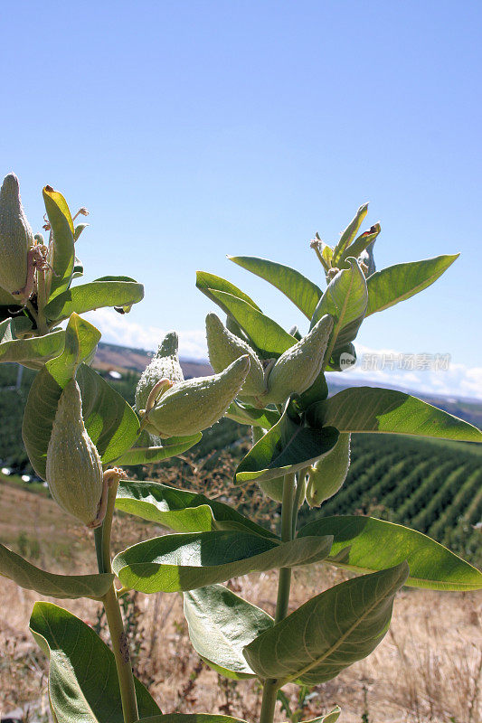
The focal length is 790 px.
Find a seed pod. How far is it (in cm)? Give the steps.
Location: (74, 460)
Edges: (67, 382), (85, 523)
Size in the image = √((85 − 67)² + (523 − 382)²) = 142 px
Actual size ≈ 8.6 cm
Depth = focal length × actual size / size in the image = 790 × 8.6 / 142 = 47.8 cm
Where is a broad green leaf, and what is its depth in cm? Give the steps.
Location: (208, 559)
Edges: (114, 568), (329, 547)
Size in the image = √((329 − 114)² + (568 − 547)²) = 216 px
Actual size ≈ 14.1 cm
Depth = focal length × actual size / size in the image = 790 × 14.1 / 216 = 51.6 cm
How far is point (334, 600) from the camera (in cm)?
53.1
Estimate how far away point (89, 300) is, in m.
0.55
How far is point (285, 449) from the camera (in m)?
0.52
